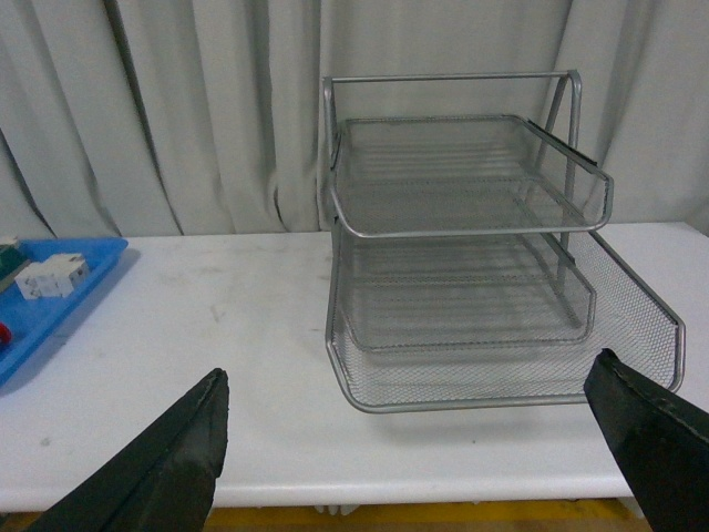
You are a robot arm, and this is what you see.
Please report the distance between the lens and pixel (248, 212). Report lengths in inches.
The camera is 27.9 inches from pixel (248, 212).
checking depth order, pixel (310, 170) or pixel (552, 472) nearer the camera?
Closer: pixel (552, 472)
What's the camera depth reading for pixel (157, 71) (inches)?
It's 23.5 inches away.
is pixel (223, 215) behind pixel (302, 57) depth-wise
yes
